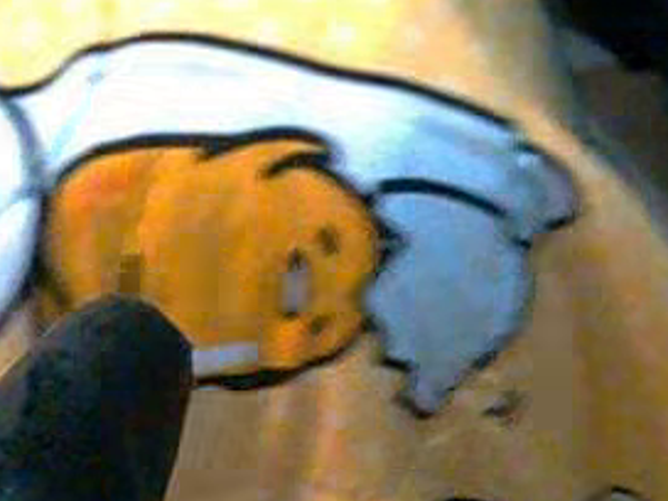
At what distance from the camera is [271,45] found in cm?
40.5

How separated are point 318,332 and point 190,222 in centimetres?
6.7

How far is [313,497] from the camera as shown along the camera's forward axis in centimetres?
45.1

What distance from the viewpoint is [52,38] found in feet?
1.39

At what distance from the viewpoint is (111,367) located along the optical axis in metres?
0.09

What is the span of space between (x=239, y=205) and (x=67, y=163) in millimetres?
70

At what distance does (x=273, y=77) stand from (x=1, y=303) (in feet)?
0.45

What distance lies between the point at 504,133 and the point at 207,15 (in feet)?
0.43

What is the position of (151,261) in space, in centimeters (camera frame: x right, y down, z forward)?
(-7.0, 0.5, 39.7)

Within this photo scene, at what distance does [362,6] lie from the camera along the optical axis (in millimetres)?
425

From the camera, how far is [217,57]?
1.316 ft

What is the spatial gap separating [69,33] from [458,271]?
18.8 centimetres

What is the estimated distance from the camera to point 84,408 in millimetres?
79

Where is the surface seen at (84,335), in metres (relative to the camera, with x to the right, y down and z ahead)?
(-0.022, 0.008, 0.090)

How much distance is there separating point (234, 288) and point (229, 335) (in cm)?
2.0

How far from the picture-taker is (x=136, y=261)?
397 millimetres

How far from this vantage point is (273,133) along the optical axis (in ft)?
1.27

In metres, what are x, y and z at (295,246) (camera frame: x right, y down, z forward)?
(-0.014, -0.001, 0.393)
